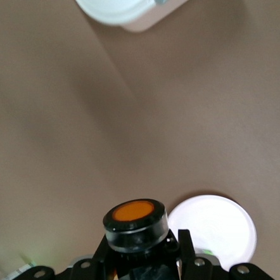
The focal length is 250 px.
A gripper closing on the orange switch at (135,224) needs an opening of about 32 mm.
